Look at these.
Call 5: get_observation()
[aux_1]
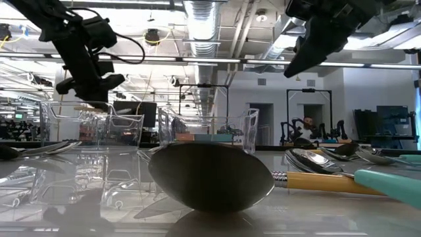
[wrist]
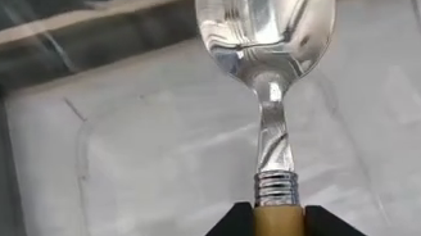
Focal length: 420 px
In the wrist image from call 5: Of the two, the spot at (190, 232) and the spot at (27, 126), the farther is the spot at (27, 126).
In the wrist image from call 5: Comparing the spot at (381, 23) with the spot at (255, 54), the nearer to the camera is the spot at (255, 54).
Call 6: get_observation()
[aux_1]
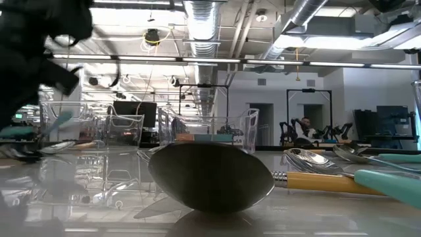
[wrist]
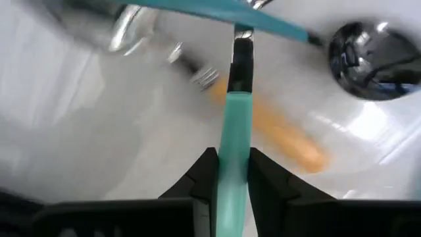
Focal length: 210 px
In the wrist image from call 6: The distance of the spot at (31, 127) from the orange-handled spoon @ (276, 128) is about 15.3 cm.
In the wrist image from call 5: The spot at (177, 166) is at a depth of 22.6 cm.
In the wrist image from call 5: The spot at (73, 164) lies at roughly 23.9 cm from the camera.
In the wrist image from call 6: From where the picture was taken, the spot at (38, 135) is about 12.7 cm away.
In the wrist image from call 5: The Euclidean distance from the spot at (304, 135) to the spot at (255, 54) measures 12.9 cm.
